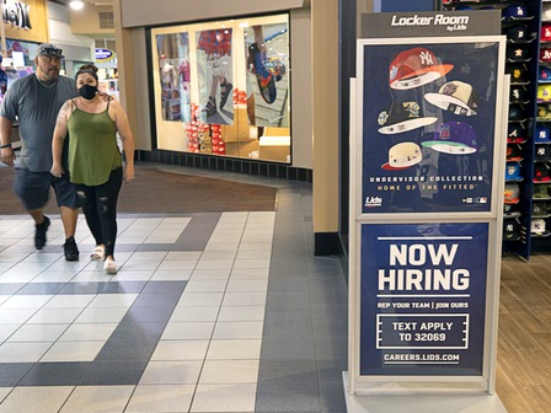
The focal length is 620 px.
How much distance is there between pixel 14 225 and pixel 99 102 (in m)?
2.62

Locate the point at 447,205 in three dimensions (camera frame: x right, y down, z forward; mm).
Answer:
(678, -2, 2427)

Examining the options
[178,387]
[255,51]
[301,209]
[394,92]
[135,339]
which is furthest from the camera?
[255,51]

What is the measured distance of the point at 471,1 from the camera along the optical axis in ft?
15.8

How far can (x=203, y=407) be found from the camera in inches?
109

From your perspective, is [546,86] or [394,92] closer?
[394,92]

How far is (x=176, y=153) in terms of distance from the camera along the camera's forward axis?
37.1 ft

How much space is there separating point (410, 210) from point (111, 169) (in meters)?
2.82

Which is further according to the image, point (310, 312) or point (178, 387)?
point (310, 312)

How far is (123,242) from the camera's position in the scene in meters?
5.81

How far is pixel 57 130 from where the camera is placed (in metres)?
4.67

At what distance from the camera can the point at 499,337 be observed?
3.52 metres

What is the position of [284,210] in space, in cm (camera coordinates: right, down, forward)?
(11, 5, 712)

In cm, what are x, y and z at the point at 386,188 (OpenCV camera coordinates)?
(44, -7, 242)

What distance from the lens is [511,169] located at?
16.3 ft

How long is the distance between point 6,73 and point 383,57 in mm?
10891

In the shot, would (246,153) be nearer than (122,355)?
No

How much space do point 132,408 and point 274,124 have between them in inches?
278

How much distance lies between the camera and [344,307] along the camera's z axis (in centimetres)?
396

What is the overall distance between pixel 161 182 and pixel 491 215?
24.2 ft

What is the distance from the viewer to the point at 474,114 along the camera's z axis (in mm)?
2360

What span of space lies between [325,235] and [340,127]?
90 centimetres

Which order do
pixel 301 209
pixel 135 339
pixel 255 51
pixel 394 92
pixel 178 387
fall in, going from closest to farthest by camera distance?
1. pixel 394 92
2. pixel 178 387
3. pixel 135 339
4. pixel 301 209
5. pixel 255 51
